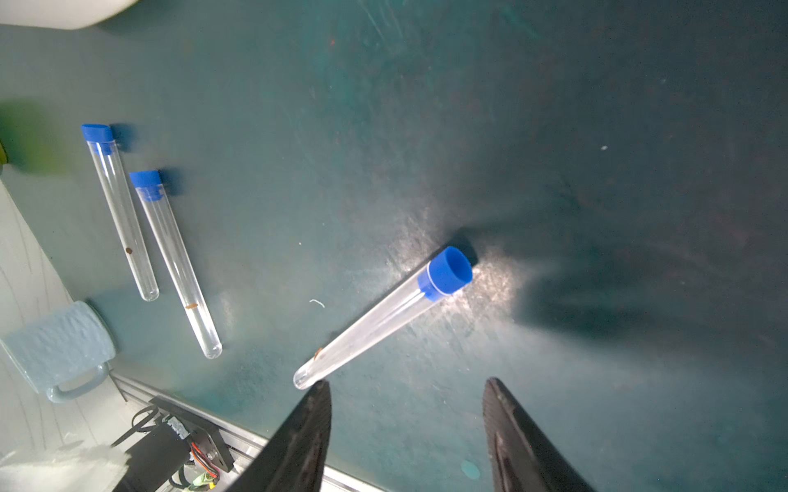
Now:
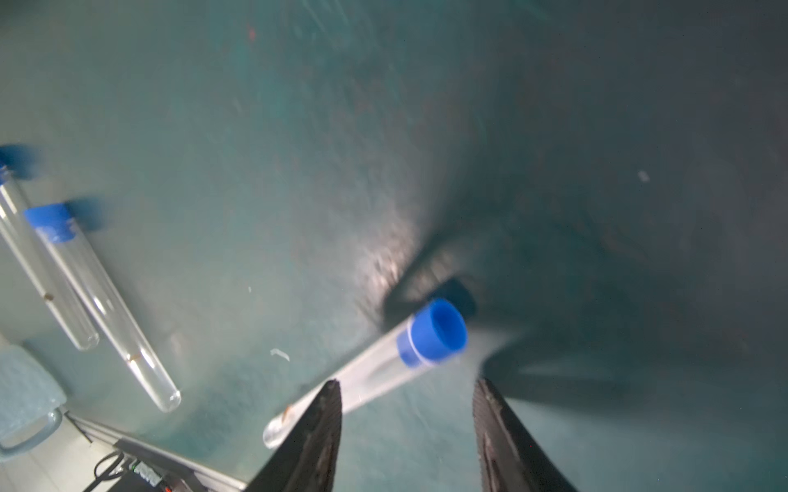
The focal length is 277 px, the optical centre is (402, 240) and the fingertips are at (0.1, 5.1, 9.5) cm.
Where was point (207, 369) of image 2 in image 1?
[250, 321]
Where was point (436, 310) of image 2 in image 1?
[449, 255]
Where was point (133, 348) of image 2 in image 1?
[191, 298]
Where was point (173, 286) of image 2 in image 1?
[234, 243]
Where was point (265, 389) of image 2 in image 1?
[299, 337]
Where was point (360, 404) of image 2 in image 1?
[379, 346]
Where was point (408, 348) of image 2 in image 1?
[427, 283]
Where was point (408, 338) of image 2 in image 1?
[427, 275]
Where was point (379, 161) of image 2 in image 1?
[415, 137]
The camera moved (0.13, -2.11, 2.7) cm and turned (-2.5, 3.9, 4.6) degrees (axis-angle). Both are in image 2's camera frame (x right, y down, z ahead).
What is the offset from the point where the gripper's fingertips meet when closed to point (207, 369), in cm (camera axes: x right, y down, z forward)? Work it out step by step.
In image 1: (250, 321)
Lens distortion: small
Without the rotation = (250, 321) rotated by (2.5, -3.9, -4.6) degrees = (234, 324)
Disparity in y = 324 − 369 = -45 px
Pixels from centre = 324 − 240 = 84 px
Depth = (focal length × move down − pixels from centre × move ahead) ÷ disparity = (277 × (-2.11) − 84 × 2.7) ÷ (-45) = (-584.47 − 226.8) ÷ (-45) = -811.27 ÷ (-45) = 18.0 cm
Right of the camera ≈ -12.7 cm
Down from the camera ≈ 7.9 cm
Offset = (right, down, depth) − fingertips = (-12.7, 7.9, 18.0) − (0.1, 5.1, 9.5) = (-12.8, 2.8, 8.5) cm
Is that point where the fingertips would close? no
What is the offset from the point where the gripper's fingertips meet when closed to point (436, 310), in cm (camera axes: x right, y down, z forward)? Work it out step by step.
In image 1: (449, 255)
Lens distortion: small
Without the rotation = (449, 255) rotated by (2.5, -3.9, -4.6) degrees = (430, 240)
Disparity in y = 240 − 310 = -70 px
Pixels from centre = 240 − 240 = 0 px
Depth = (focal length × move down − pixels from centre × move ahead) ÷ disparity = (277 × (-2.11) − 0 × 2.7) ÷ (-70) = (-584.47 − 0) ÷ (-70) = -584.47 ÷ (-70) = 8.3 cm
Right of the camera = (x − centre x) × depth ÷ focal length = (436 − 402) × 8.3 ÷ 277 = 1.0 cm
Down from the camera = (y − centre y) × depth ÷ focal length = (310 − 240) × 8.3 ÷ 277 = 2.1 cm
Offset = (right, down, depth) − fingertips = (1.0, 2.1, 8.3) − (0.1, 5.1, 9.5) = (0.9, -3.0, -1.2) cm
Is that point where the fingertips would close? no
